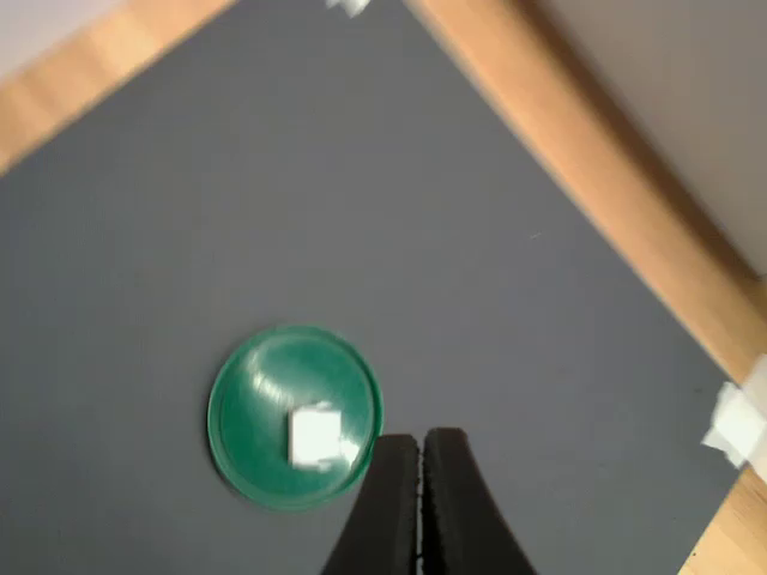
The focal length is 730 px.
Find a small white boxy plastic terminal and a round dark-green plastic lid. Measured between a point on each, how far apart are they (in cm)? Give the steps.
Small white boxy plastic terminal: pixel (315, 424), depth: about 37.6 cm
Round dark-green plastic lid: pixel (289, 368), depth: about 38.0 cm
Difference in the image plane: about 3.2 cm
Depth difference = 38.0 - 37.6 = 0.4 cm
Distance = sqrt(difference in the image plane^2 + depth difference^2) = sqrt(3.2^2 + 0.4^2) = 3.2 cm
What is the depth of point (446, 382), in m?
0.410
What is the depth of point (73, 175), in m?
0.369
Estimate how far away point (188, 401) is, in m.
0.364
